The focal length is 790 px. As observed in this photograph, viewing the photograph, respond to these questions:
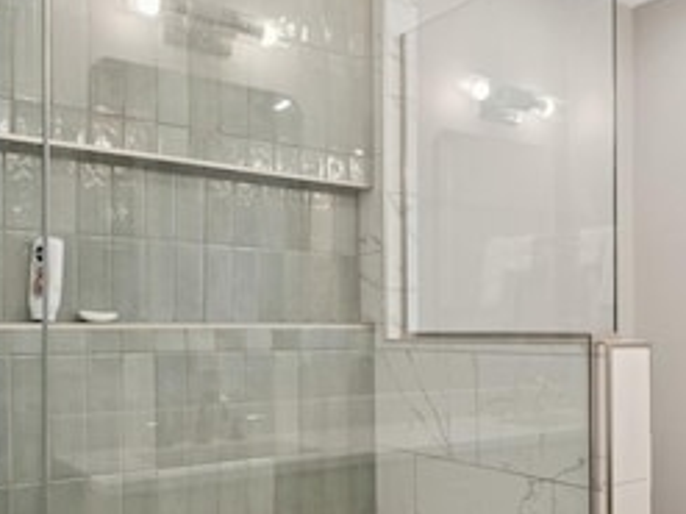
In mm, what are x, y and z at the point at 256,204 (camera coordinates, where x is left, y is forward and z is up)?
(196, 2186, 130)

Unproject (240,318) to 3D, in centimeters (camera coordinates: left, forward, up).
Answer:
(23, 211, -16)

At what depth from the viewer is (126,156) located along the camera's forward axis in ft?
6.71

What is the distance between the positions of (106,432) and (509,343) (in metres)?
0.92

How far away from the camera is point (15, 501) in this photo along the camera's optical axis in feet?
5.95

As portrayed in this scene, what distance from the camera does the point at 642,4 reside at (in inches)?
111

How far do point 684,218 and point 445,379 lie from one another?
1.18 metres

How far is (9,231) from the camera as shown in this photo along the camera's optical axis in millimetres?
1948

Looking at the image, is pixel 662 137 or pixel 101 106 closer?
pixel 101 106

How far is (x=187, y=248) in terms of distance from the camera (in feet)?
6.89

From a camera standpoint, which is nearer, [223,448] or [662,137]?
[223,448]

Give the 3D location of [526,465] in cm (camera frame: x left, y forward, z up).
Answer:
(-42, 178, -49)

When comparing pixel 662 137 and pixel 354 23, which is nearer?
pixel 354 23

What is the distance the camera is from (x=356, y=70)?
7.22 ft

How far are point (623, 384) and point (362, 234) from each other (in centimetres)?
89

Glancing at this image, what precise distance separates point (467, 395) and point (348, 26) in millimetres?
1019

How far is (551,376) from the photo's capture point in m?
1.76

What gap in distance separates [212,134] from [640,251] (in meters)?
1.55

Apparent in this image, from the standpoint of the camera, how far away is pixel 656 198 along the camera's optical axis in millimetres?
2702

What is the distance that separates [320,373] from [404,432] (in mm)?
262

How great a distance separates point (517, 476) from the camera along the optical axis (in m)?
1.79
